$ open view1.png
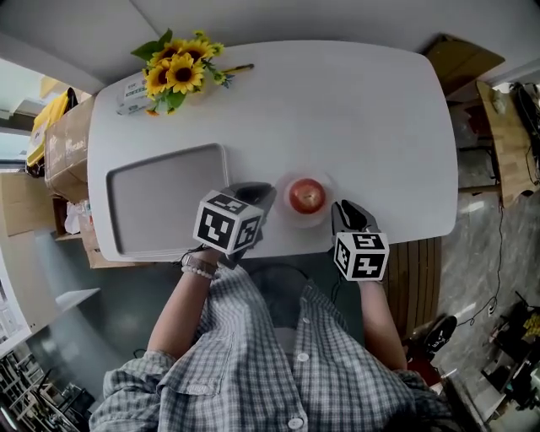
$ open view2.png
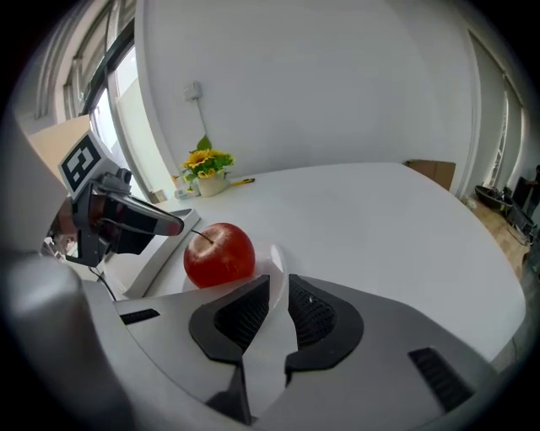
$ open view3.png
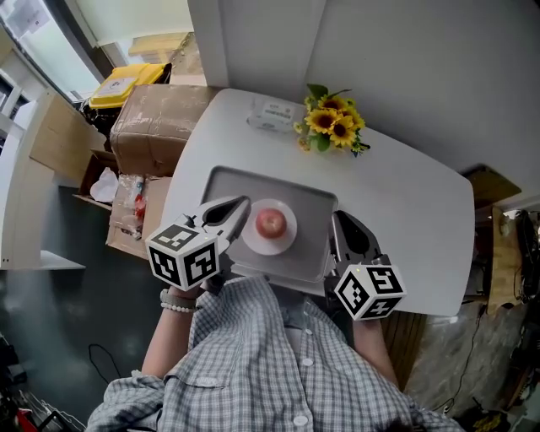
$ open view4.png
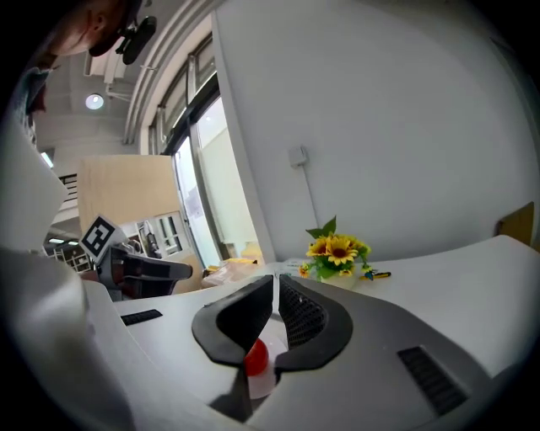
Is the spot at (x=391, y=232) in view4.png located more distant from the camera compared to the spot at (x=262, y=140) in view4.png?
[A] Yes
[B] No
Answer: [B]
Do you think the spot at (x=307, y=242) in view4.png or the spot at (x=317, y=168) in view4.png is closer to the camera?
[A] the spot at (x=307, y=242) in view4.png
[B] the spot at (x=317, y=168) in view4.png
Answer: [B]
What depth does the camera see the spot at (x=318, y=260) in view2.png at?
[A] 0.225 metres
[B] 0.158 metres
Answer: [B]
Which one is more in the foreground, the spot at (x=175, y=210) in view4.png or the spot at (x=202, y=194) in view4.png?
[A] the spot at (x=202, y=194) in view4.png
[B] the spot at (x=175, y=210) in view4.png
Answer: [B]
